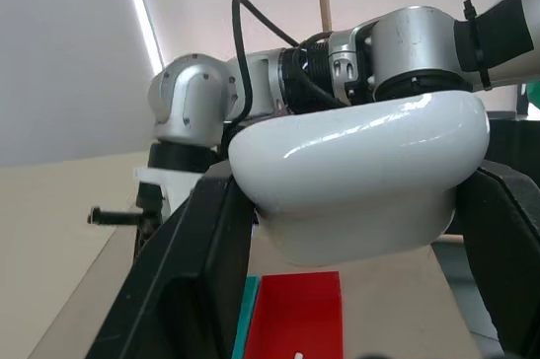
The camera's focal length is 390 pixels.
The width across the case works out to 47 mm.
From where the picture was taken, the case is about 76 mm away.
